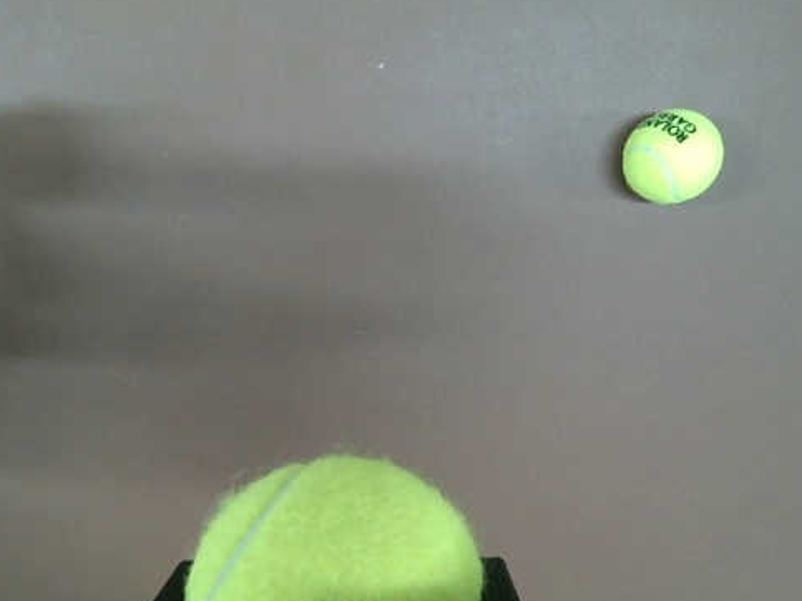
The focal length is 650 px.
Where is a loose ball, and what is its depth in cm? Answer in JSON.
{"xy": [673, 155], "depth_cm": 44.5}
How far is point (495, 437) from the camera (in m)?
0.59
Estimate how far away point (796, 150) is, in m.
0.49
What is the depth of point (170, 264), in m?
0.57
